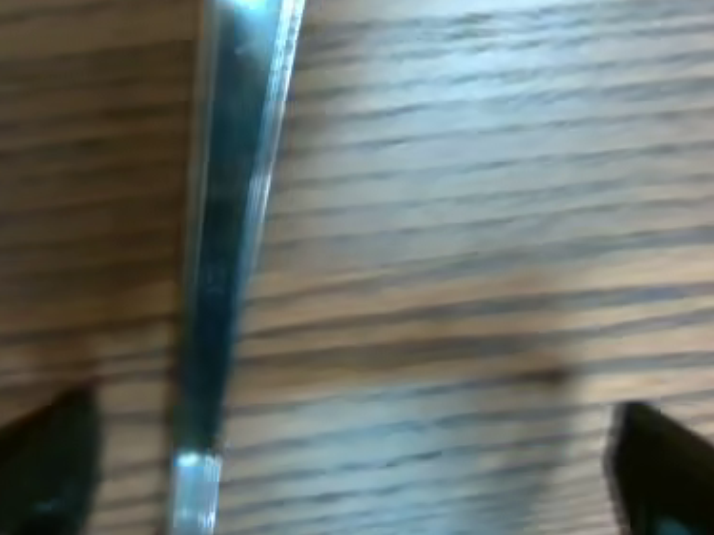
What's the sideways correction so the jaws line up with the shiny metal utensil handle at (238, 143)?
Something like 17 mm left.
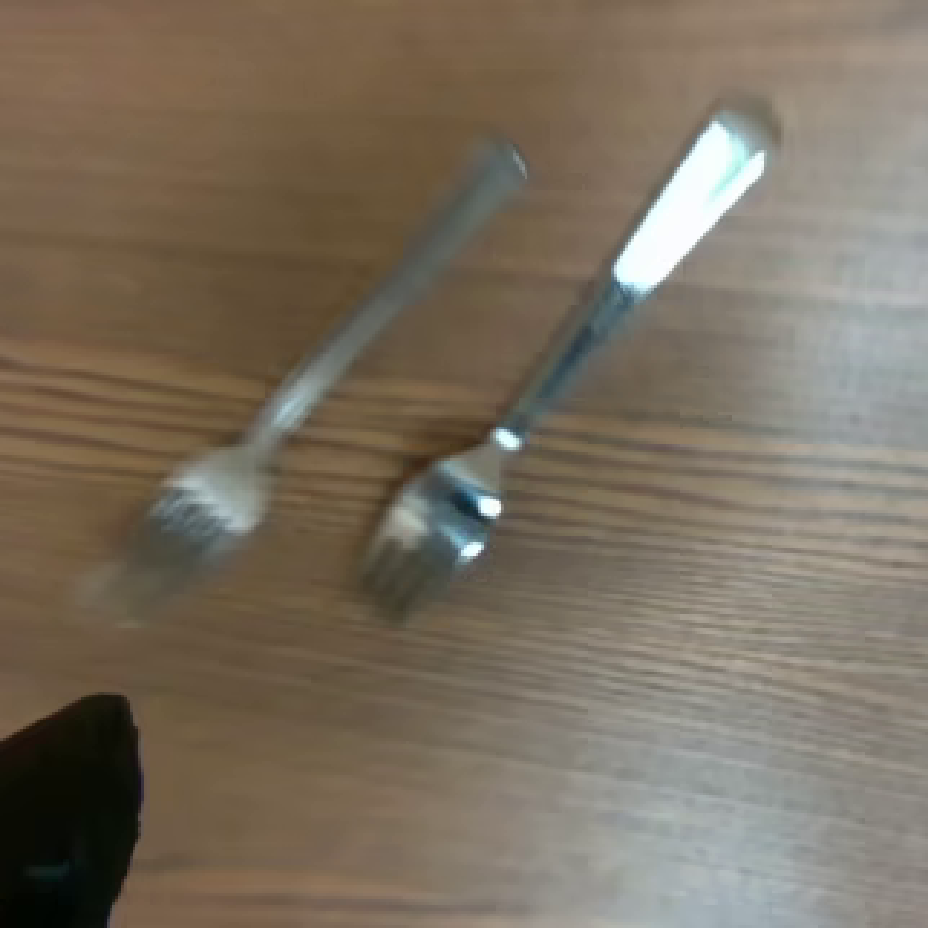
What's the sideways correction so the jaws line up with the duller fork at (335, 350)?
Something like 75 mm left.
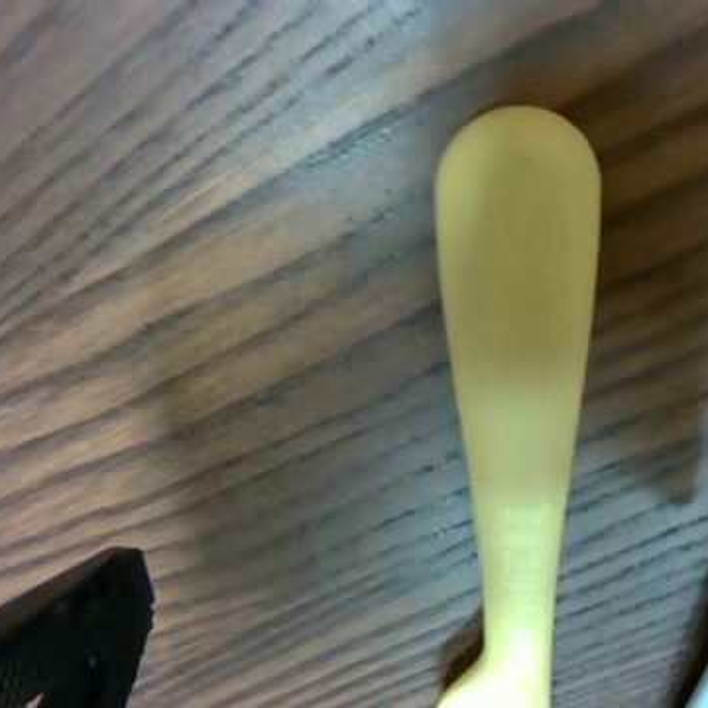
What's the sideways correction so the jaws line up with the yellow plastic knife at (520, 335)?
Something like 14 mm right.
